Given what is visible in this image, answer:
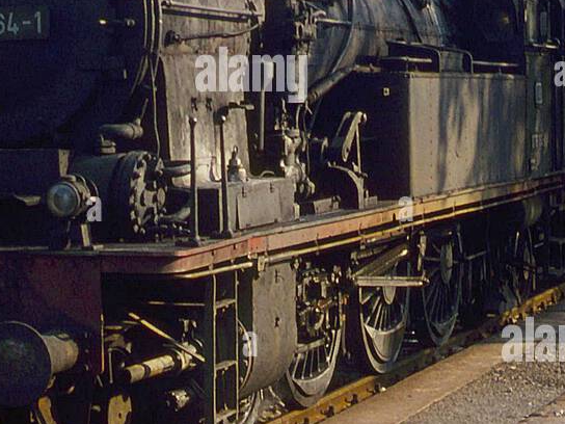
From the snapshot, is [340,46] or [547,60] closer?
[340,46]

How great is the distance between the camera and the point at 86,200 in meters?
6.39

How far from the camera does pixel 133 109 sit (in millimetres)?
7243

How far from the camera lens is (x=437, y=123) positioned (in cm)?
977

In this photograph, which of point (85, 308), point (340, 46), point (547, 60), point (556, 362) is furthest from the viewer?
point (547, 60)

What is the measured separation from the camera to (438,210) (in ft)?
32.5

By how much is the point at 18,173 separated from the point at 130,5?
113cm

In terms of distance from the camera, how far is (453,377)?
33.9 feet

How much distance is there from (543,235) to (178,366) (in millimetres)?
7794

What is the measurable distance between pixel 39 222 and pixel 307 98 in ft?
9.06

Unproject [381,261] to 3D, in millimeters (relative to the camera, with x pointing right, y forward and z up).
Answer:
(736, 9507, -364)

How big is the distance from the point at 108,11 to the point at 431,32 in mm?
4882

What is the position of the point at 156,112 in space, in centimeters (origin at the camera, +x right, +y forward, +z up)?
(-73, 729, 57)

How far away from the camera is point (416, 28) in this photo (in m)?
11.0

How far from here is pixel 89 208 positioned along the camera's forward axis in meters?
6.48

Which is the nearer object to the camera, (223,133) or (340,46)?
(223,133)

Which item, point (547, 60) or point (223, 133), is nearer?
point (223, 133)

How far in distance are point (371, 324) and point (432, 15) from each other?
3288mm

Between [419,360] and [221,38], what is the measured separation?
386cm

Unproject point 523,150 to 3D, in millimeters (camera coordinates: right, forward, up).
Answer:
(2282, 12048, 587)

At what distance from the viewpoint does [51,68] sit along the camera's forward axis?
7234 mm

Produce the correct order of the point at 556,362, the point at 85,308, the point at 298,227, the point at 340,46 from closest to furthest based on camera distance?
the point at 85,308 → the point at 298,227 → the point at 340,46 → the point at 556,362

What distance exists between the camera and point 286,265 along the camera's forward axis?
769 cm
